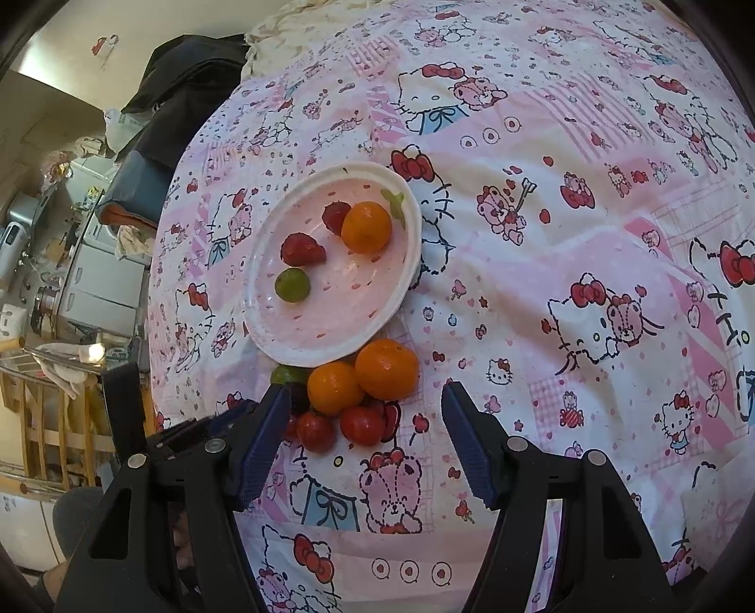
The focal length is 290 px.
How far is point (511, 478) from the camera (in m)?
0.063
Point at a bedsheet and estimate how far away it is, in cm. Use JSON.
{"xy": [572, 147], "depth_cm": 15.1}
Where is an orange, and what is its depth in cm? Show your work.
Location: (386, 367)
Endpoints: (356, 369), (418, 369)
Apparent span = 418 - 356 = 62 px
True span: about 4.2 cm
Distance = focal length * true span / apparent span = 290 * 4.2 / 62 = 19.6 cm
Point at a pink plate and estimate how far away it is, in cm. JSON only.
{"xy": [357, 292], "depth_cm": 24.9}
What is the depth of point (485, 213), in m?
0.196
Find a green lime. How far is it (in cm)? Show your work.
Location: (292, 284)
Endpoints: (274, 285), (309, 285)
Apparent span = 309 - 274 = 35 px
True span: about 3.3 cm
Distance = focal length * true span / apparent span = 290 * 3.3 / 35 = 27.3 cm
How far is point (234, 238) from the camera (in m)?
0.339
